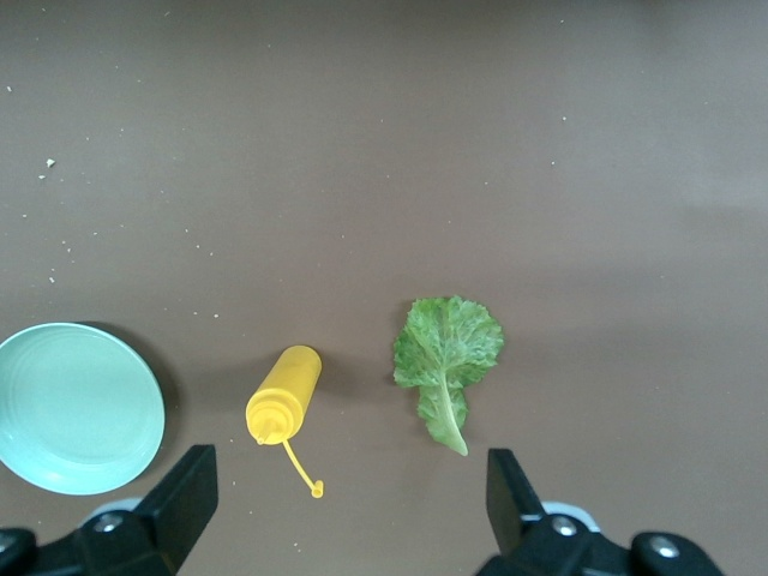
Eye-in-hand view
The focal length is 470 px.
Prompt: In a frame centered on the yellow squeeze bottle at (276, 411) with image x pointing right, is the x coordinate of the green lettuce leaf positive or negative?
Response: Positive.

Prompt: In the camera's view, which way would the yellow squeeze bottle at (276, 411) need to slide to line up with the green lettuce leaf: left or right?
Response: Right.

